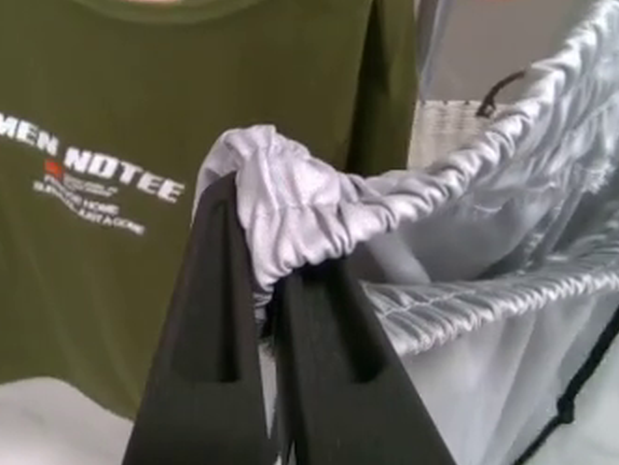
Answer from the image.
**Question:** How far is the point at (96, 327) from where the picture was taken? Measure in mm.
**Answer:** 514

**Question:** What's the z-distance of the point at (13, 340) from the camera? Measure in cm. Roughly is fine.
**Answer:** 57

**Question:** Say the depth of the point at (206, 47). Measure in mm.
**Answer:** 320

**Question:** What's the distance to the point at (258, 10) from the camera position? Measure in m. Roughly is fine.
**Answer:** 0.31

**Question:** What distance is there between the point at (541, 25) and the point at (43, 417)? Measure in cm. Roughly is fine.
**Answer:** 140

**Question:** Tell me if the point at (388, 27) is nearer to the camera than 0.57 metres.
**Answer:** Yes

